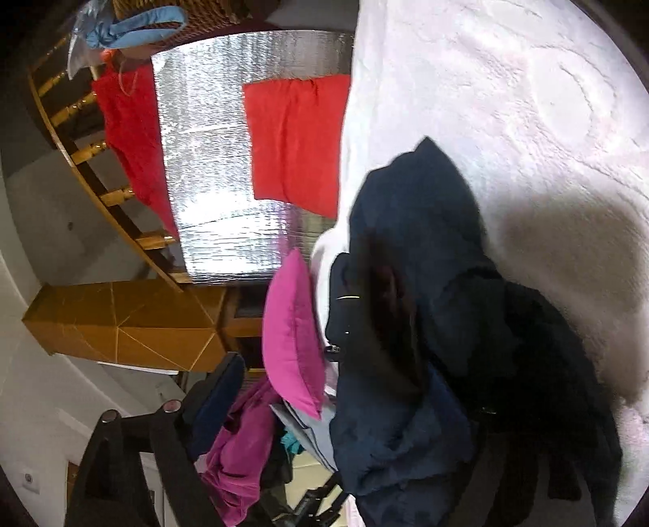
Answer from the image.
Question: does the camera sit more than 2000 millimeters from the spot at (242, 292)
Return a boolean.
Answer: false

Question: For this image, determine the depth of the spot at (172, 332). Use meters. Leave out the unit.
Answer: 0.928

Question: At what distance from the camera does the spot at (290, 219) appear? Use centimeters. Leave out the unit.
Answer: 89.3

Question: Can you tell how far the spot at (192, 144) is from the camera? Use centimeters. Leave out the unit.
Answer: 62.5

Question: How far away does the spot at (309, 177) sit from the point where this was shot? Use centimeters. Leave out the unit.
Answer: 58.7

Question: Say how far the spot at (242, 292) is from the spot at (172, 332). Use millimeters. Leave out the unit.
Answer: 376

